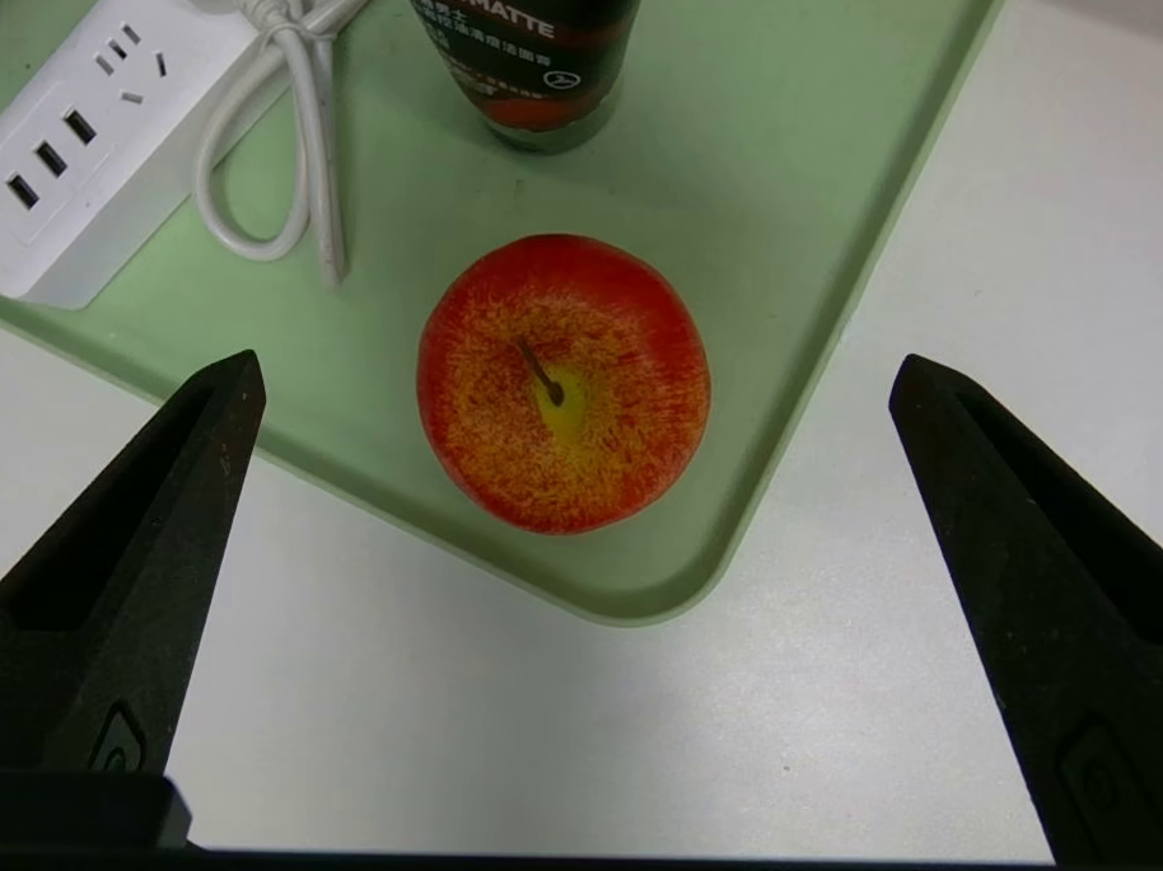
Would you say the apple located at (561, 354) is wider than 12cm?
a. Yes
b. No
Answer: b
